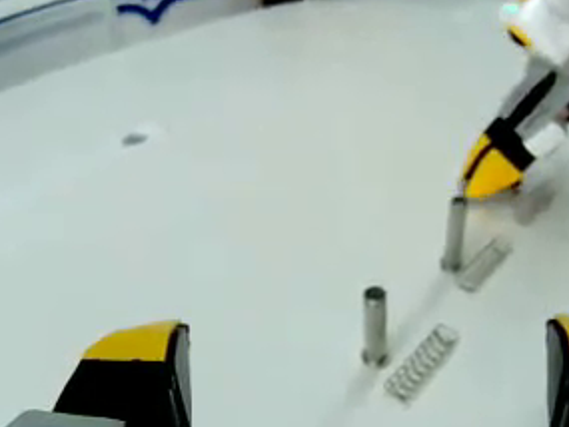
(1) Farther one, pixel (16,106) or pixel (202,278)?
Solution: Pixel (16,106)
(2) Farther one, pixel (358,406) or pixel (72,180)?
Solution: Pixel (72,180)
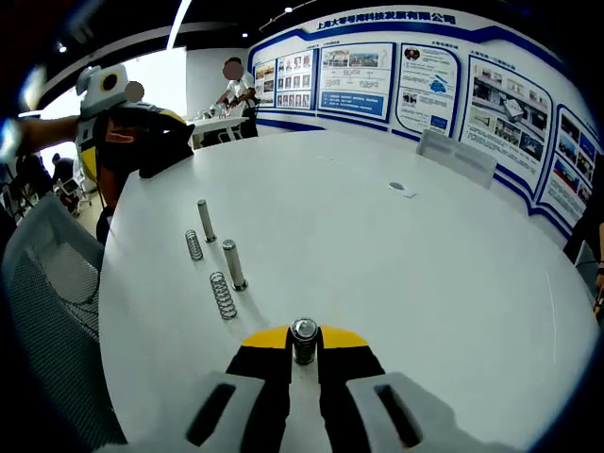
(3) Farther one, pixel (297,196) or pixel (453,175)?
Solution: Pixel (453,175)
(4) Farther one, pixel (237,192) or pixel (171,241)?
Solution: Pixel (237,192)
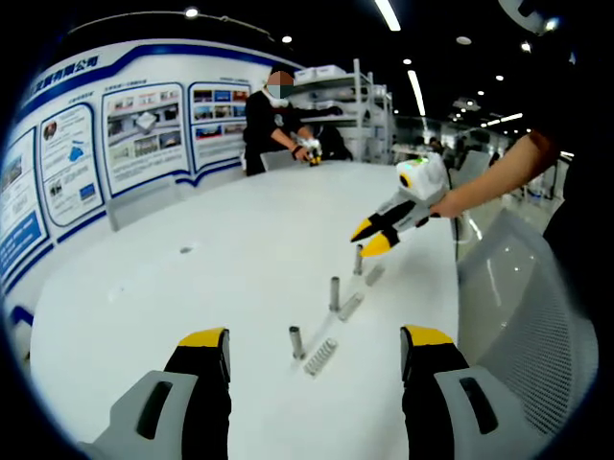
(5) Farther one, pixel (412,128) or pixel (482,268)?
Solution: Pixel (412,128)
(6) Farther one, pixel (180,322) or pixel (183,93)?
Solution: Pixel (183,93)
